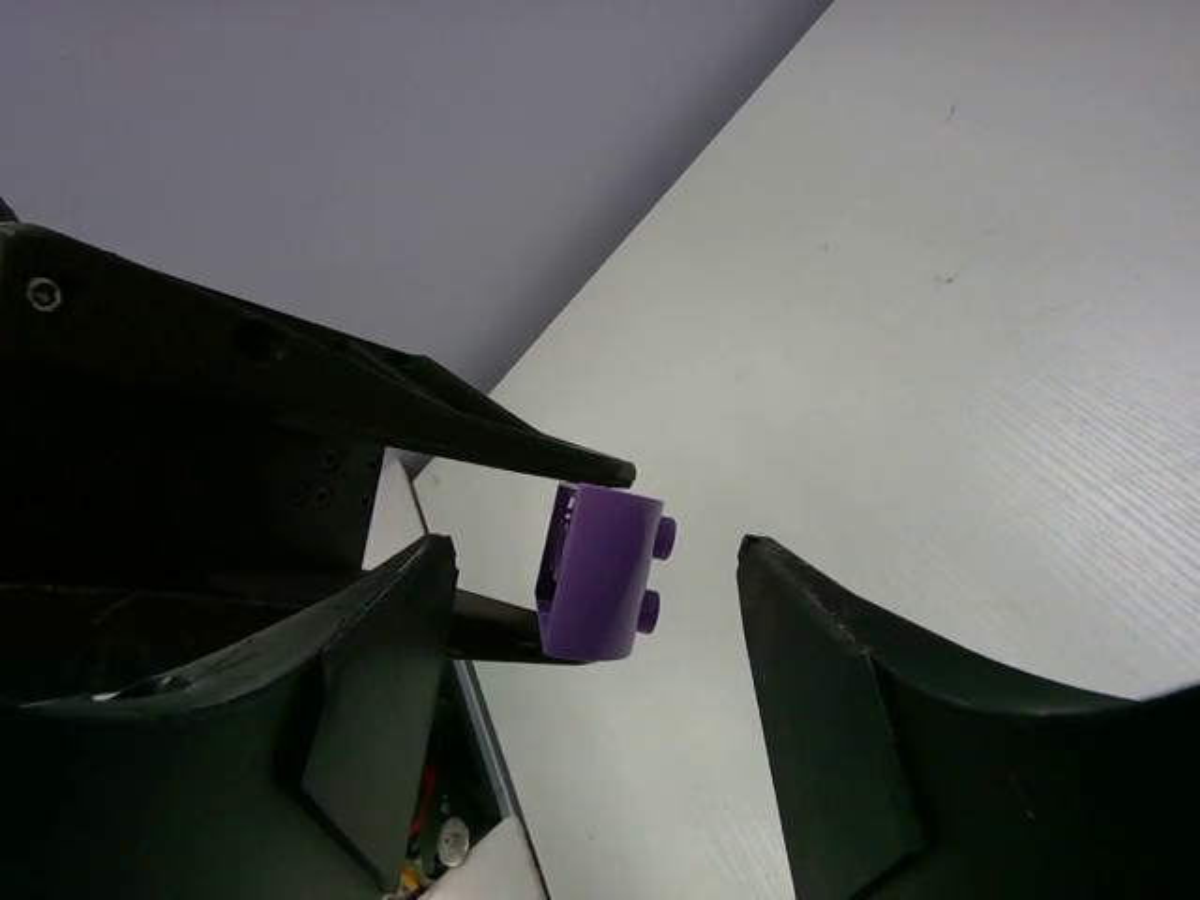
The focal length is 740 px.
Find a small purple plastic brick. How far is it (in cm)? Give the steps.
Location: (606, 539)
Edges: (584, 661), (620, 492)
Apparent span = √((620 - 584)² + (661 - 492)²) = 173 px
True span ≈ 3.1 cm
Distance = focal length × true span / apparent span = 740 × 3.1 / 173 = 13.3 cm
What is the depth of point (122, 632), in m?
0.131
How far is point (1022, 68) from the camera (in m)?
0.456
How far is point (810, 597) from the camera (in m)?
0.104
